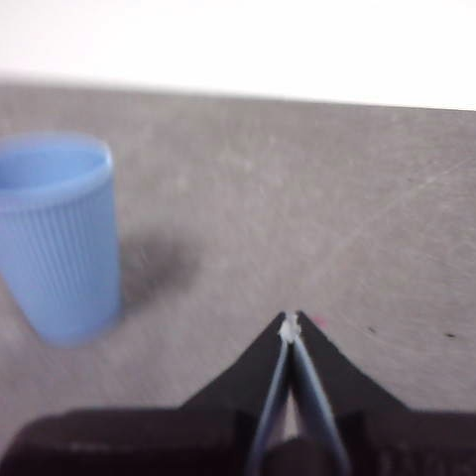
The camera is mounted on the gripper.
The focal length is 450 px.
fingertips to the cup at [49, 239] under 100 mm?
no
